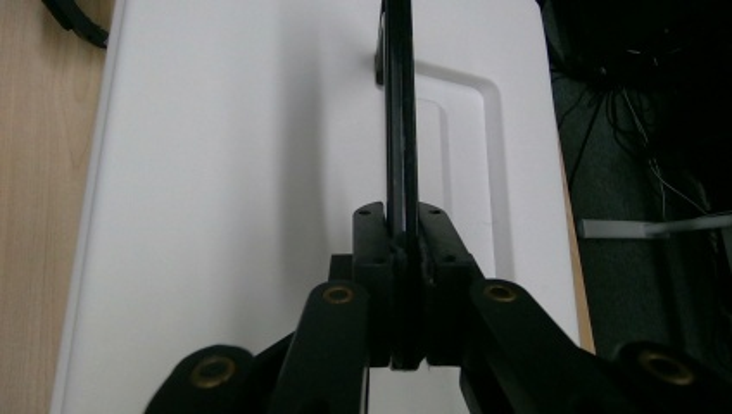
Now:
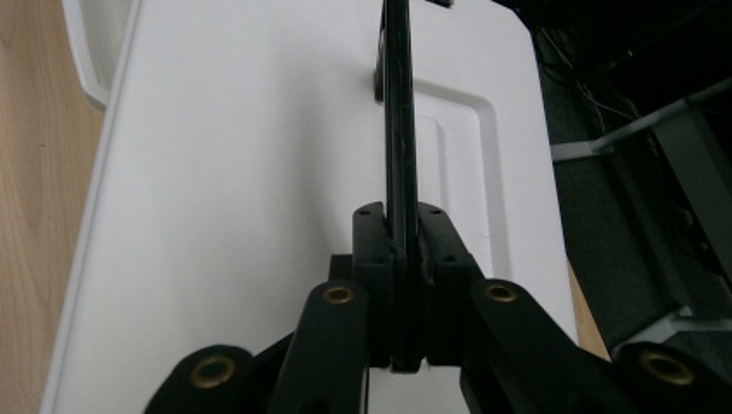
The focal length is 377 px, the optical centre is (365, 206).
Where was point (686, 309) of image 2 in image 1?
out of view
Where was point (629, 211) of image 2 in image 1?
[669, 304]
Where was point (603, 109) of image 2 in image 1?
[668, 189]
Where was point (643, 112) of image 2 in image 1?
[711, 203]
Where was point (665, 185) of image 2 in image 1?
[717, 283]
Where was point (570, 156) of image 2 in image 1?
[620, 235]
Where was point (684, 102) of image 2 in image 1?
out of view
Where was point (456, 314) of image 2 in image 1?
on the gripper
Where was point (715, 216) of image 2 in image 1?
out of view
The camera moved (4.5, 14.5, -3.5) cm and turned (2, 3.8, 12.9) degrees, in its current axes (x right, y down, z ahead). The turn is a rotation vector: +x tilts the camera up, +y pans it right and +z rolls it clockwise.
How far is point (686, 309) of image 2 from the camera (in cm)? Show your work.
In image 1: out of view, so can't triangulate
Estimated depth: about 141.5 cm
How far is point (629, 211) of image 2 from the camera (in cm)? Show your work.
In image 1: (669, 304)
Lens distortion: small
Without the rotation = (669, 304) rotated by (-2, -3.8, -12.9) degrees = (646, 248)
Disparity in y = 248 - 211 = 37 px
Pixels from centre = 248 - 206 = 42 px
Depth = (focal length * move down - pixels from centre * move ahead) / disparity = (377 * 14.5 - 42 * (-3.5)) / 37 = (5466.5 - (-147)) / 37 = 5613.5 / 37 = 151.7 cm
